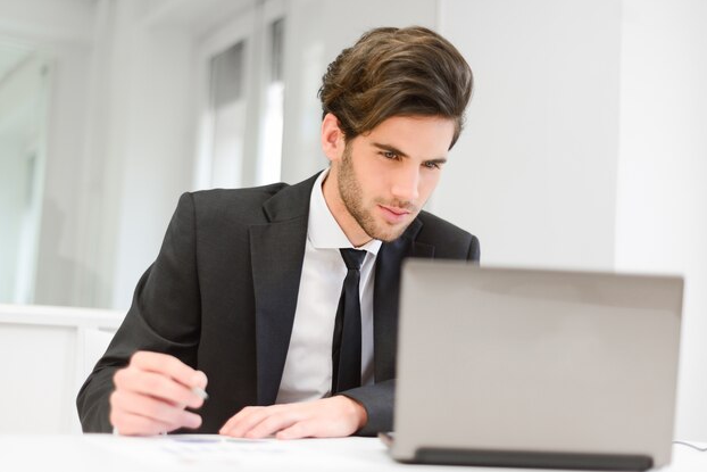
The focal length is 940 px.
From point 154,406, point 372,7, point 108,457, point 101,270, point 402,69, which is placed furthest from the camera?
point 101,270

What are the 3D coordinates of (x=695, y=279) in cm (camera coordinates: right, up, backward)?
(100, -13, -276)

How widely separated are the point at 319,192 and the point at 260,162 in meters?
2.21

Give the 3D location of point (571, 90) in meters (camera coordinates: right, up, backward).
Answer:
(0.62, 0.42, -2.70)

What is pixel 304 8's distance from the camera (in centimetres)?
369

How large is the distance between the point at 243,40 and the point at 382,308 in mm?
2775

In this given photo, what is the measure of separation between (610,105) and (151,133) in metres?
2.23

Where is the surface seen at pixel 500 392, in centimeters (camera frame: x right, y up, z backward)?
(14, -15, -89)

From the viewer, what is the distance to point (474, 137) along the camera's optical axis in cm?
292

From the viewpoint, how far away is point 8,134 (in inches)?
146

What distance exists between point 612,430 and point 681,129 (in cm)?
203

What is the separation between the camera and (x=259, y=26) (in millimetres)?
3994

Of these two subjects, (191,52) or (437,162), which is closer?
(437,162)

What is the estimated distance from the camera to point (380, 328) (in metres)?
1.61

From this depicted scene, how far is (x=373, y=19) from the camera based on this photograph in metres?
3.16

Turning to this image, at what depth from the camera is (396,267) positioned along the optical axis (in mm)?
1677

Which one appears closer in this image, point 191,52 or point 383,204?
point 383,204

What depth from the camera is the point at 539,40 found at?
2792mm

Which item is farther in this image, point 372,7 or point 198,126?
point 198,126

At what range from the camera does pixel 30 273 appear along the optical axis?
12.5 feet

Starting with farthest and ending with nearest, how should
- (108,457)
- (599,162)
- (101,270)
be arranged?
(101,270), (599,162), (108,457)

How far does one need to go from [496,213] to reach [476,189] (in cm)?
10

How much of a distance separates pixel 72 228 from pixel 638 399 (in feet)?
11.2
